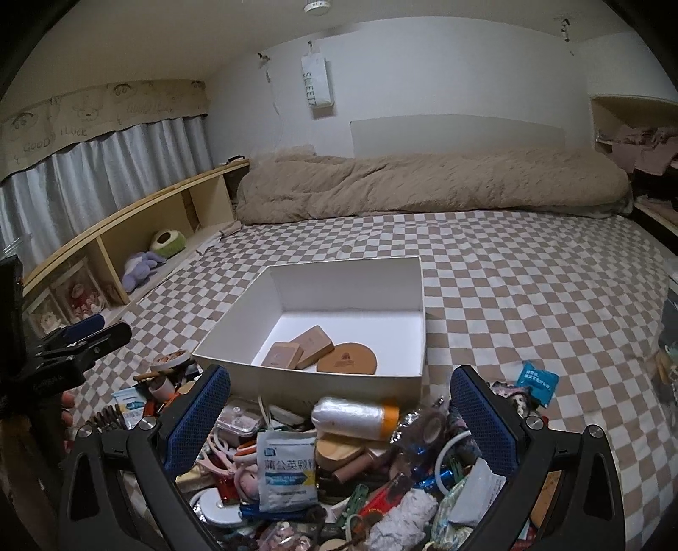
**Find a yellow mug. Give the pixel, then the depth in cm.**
This photo doesn't show any yellow mug.

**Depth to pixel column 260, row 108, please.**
About 111.6 centimetres

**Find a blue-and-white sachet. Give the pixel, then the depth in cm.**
column 288, row 469, 21.5 centimetres

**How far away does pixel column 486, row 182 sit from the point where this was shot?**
About 80.4 centimetres

